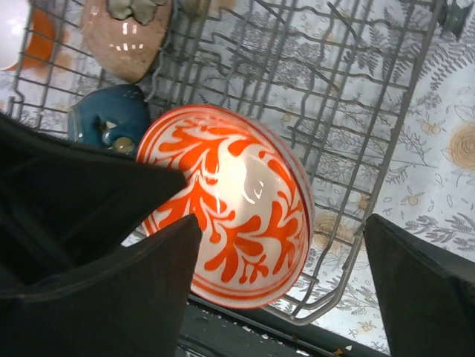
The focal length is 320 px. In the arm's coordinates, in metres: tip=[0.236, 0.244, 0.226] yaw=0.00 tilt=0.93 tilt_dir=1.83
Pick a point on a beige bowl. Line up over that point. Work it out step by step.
Beige bowl: pixel (123, 42)
Going straight down, the gripper lands at: (345, 201)
Error right in the picture ≈ -0.218 m
Error up in the picture ≈ 0.168 m
Picture right, in the arm's axes = (cos(yaw), sin(yaw)) = (cos(0.00), sin(0.00)) = (1.000, 0.000)
Picture up, in the arm's axes = (-sin(yaw), cos(yaw)) = (0.000, 1.000)
Move = error right × picture right + error up × picture up = -0.218 × (1.000, 0.000) + 0.168 × (0.000, 1.000) = (-0.218, 0.168) m
New position = tip + move = (0.236, 0.244) + (-0.218, 0.168) = (0.018, 0.412) m
Distance to move = √((-0.218)² + 0.168²) = 0.275 m
Already lined up (within 0.02 m)? 0.275 ≥ 0.02, so no
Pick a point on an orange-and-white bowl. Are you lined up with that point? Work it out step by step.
Orange-and-white bowl: pixel (246, 195)
Going straight down, the gripper lands at: (345, 201)
Error right in the picture ≈ -0.042 m
Error up in the picture ≈ 0.011 m
Picture right, in the arm's axes = (cos(yaw), sin(yaw)) = (cos(0.00), sin(0.00)) = (1.000, 0.000)
Picture up, in the arm's axes = (-sin(yaw), cos(yaw)) = (0.000, 1.000)
Move = error right × picture right + error up × picture up = -0.042 × (1.000, 0.000) + 0.011 × (0.000, 1.000) = (-0.042, 0.011) m
New position = tip + move = (0.236, 0.244) + (-0.042, 0.011) = (0.194, 0.255) m
Distance to move = √((-0.042)² + 0.011²) = 0.043 m
Lined up (within 0.02 m)? 0.043 ≥ 0.02, so no
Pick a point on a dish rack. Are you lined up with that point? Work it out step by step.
Dish rack: pixel (246, 57)
Going straight down, the gripper lands at: (345, 201)
Error right in the picture ≈ -0.120 m
Error up in the picture ≈ 0.173 m
Picture right, in the arm's axes = (cos(yaw), sin(yaw)) = (cos(0.00), sin(0.00)) = (1.000, 0.000)
Picture up, in the arm's axes = (-sin(yaw), cos(yaw)) = (0.000, 1.000)
Move = error right × picture right + error up × picture up = -0.120 × (1.000, 0.000) + 0.173 × (0.000, 1.000) = (-0.120, 0.173) m
New position = tip + move = (0.236, 0.244) + (-0.120, 0.173) = (0.116, 0.417) m
Distance to move = √((-0.120)² + 0.173²) = 0.211 m
Lined up (within 0.02 m)? 0.211 ≥ 0.02, so no
